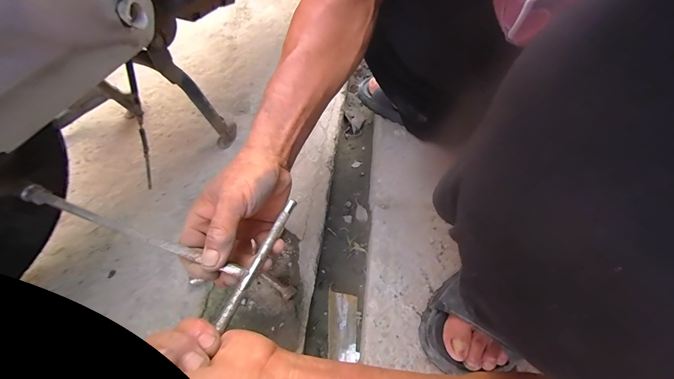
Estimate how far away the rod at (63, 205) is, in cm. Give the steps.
Edge pixels: (22, 190), (244, 270)
Actual size ≈ 21.8 cm
Apparent size = √((244 − 22)² + (270 − 190)²) = 236 px
Focal length ≈ 290 px
Depth = focal length × actual size / apparent size = 290 × 21.8 / 236 = 26.8 cm
